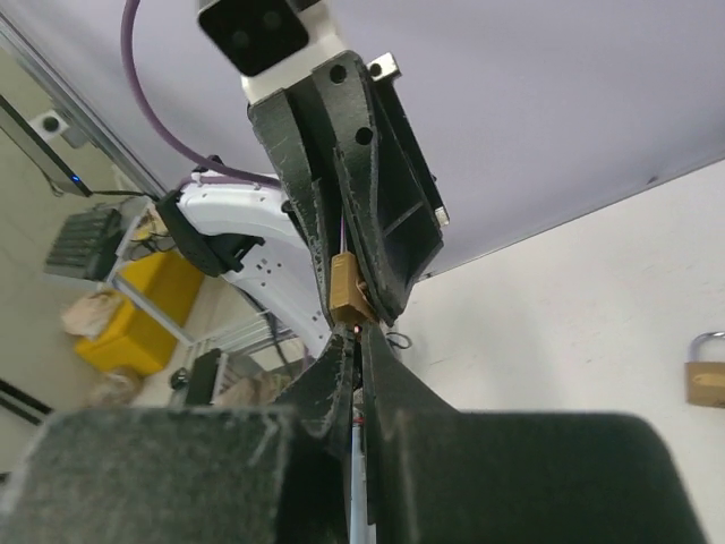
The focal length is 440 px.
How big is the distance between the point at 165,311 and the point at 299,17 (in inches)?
111.38

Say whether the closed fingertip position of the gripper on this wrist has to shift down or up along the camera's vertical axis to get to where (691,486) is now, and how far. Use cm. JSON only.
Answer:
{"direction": "down", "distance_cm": 20.1}

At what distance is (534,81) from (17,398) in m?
2.707

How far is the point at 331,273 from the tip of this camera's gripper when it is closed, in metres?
0.022

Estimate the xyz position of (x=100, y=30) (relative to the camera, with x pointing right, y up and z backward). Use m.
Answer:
(-0.393, 0.365, -0.650)

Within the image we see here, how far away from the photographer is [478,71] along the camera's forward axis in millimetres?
708

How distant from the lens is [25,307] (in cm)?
241.2

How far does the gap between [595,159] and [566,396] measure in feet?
1.548

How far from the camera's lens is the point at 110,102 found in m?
0.717

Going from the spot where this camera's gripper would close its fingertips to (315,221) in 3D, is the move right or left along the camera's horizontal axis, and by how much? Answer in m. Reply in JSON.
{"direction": "left", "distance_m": 0.019}

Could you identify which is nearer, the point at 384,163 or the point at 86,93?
the point at 384,163

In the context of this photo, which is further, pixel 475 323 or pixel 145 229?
pixel 145 229

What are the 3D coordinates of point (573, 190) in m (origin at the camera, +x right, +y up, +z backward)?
(0.409, 0.164, -0.856)

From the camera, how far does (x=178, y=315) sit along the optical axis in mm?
2830

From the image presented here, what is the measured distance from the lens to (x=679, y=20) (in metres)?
0.667

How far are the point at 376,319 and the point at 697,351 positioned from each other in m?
0.563

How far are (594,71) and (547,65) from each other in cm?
8.0

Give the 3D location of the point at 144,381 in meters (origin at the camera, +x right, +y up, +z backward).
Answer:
(-1.321, -0.638, -2.632)

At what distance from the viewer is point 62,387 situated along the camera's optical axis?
2449 mm

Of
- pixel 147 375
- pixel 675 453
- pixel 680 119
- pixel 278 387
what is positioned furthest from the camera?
pixel 147 375

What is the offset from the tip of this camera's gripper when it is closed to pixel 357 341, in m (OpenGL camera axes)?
(0.000, 0.000, 0.029)

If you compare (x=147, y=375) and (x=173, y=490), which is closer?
(x=173, y=490)

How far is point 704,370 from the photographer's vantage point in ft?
1.653

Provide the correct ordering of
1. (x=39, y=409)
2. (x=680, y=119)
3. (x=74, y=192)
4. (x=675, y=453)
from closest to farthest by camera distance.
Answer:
(x=675, y=453)
(x=74, y=192)
(x=680, y=119)
(x=39, y=409)

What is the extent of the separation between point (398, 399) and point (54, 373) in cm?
296.7

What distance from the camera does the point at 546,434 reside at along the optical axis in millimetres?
33

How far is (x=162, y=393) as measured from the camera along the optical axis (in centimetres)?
244.6
